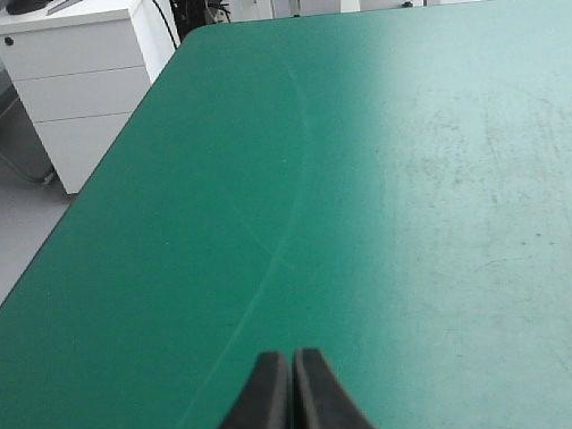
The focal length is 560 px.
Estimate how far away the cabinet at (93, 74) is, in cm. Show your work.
Actual size ~ 57.6 cm
Opposite edges: (25, 108), (176, 33)
Size in pixels = sqrt((176 - 25)**2 + (108 - 33)**2) = 169 px
Distance from the camera = focal length * actual size / size in pixels = 560 * 57.6 / 169 = 190.9 cm
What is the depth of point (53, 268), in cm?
42.8
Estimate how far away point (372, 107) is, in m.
0.533
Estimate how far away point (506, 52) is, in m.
0.572
